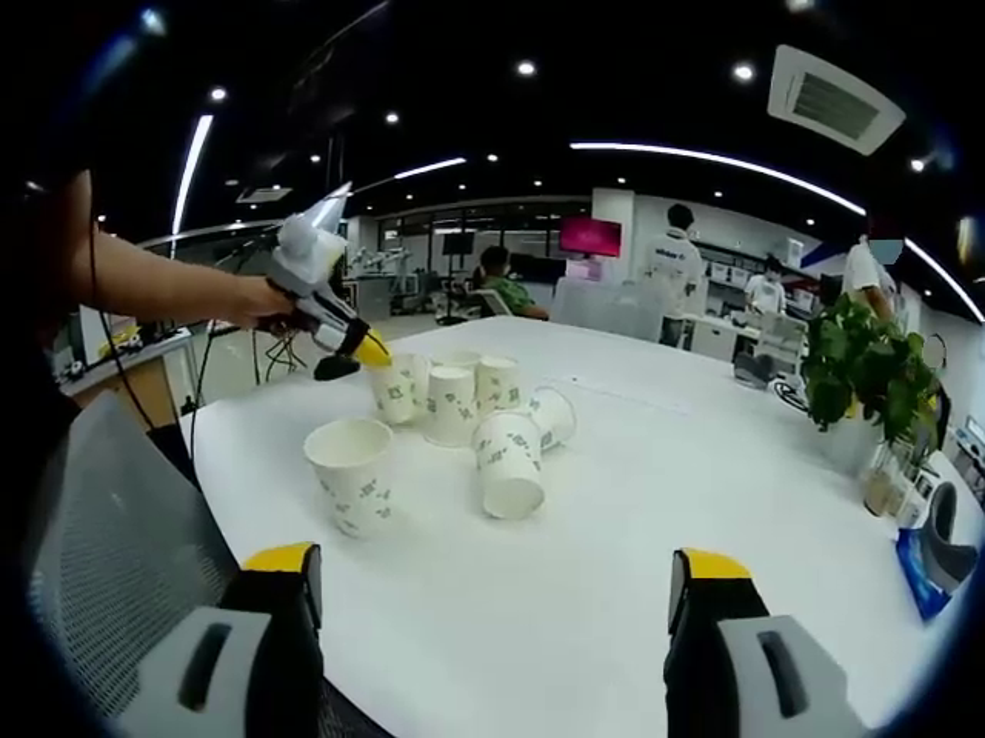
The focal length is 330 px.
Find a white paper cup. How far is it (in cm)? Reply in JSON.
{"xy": [453, 414], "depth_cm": 37.6}
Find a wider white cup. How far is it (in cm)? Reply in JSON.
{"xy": [497, 372], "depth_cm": 40.9}
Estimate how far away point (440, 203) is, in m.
5.045
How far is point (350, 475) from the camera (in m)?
0.215
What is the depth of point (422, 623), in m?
0.174
